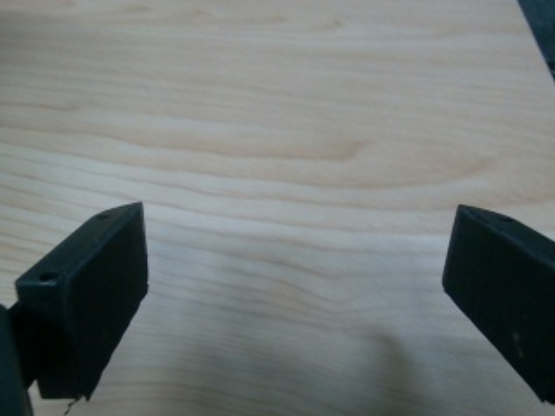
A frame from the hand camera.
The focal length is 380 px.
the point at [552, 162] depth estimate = 6.3 in.
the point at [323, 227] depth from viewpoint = 5.5 in.
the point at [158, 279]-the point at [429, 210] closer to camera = The point at [158, 279].
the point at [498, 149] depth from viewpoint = 6.5 in.
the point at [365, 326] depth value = 4.7 in.
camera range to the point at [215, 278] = 5.0 in.
